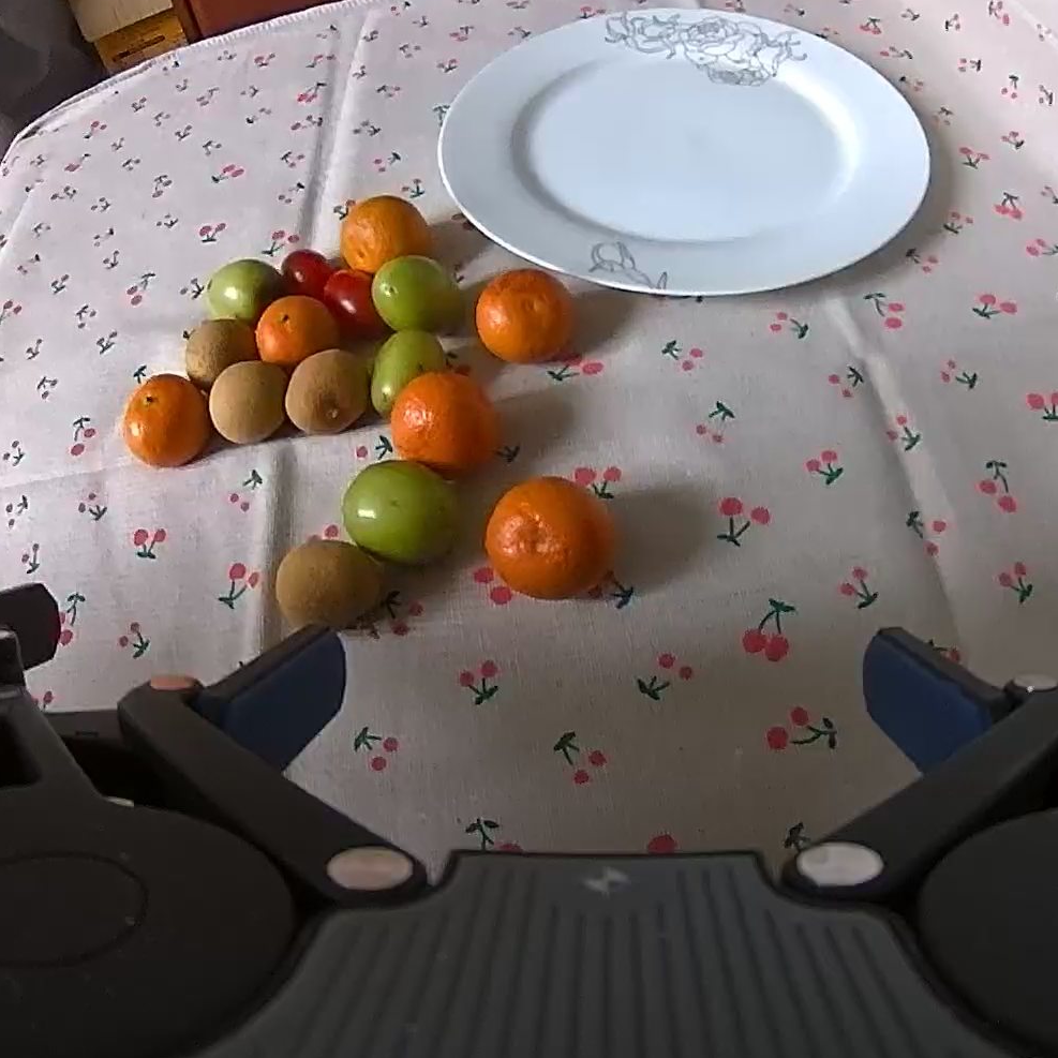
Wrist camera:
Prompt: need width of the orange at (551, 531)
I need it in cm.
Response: The orange at (551, 531): about 3.4 centimeters.

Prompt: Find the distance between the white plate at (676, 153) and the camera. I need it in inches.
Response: Roughly 12.6 inches from the viewpoint.

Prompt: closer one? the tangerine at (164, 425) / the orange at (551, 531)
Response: The orange, it seems.

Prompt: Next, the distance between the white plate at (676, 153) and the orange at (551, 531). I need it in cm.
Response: Around 19.2 centimeters.

